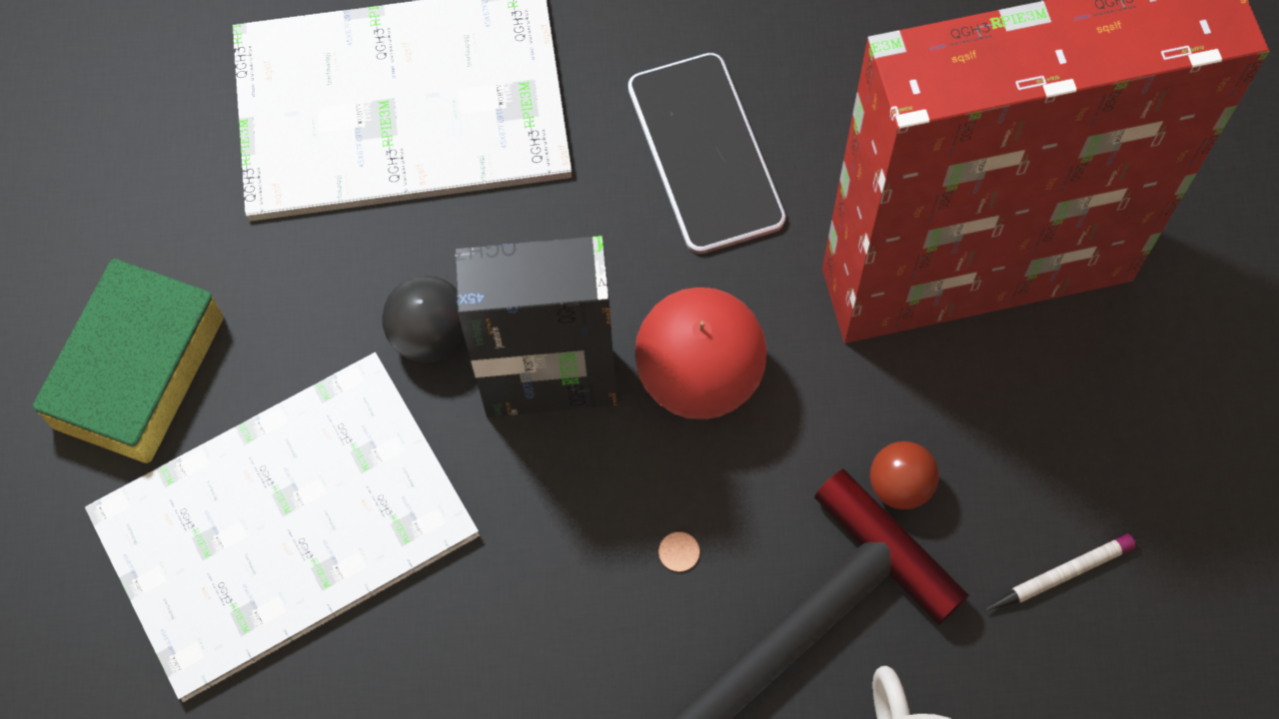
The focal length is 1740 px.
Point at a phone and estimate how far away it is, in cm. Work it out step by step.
Pixel: (705, 153)
Edges: (658, 170), (753, 135)
Apparent size = sqrt((753 - 658)^2 + (170 - 135)^2) = 101 px
Real size: about 7.1 cm
Depth = focal length * real size / apparent size = 1740 * 7.1 / 101 = 122.3 cm
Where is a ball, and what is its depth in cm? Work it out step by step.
Pixel: (423, 320)
Edges: (414, 278), (428, 362)
Apparent size = sqrt((428 - 414)^2 + (362 - 278)^2) = 85 px
Real size: about 5.4 cm
Depth = focal length * real size / apparent size = 1740 * 5.4 / 85 = 110.5 cm
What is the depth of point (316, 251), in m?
1.186
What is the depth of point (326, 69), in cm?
122.8
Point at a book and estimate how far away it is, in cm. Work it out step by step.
Pixel: (280, 525)
Edges: (133, 605), (425, 441)
Apparent size = sqrt((425 - 133)^2 + (605 - 441)^2) = 335 px
Real size: about 20.7 cm
Depth = focal length * real size / apparent size = 1740 * 20.7 / 335 = 107.5 cm
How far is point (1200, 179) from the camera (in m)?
1.197
